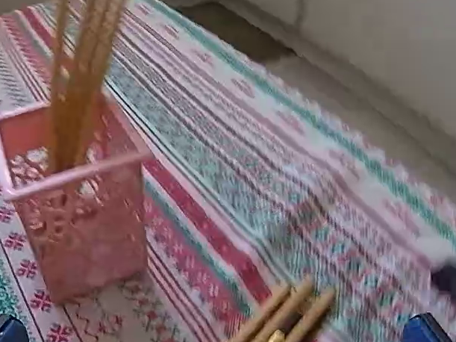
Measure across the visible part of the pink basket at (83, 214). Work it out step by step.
Real size ≈ 6.8 cm
Opposite edges: (18, 213), (141, 168)
Size in the image = √((141 - 18)² + (213 - 168)²) = 131 px
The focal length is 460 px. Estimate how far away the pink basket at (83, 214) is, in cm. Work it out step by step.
Depth = focal length · real size / size in the image = 460 · 6.8 / 131 = 23.9 cm
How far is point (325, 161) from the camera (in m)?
0.392
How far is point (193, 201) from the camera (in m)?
0.352
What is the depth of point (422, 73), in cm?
85.4
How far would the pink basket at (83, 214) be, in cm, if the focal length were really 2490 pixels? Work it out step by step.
Depth = focal length · real size / size in the image = 2490 · 6.8 / 131 = 129.3 cm
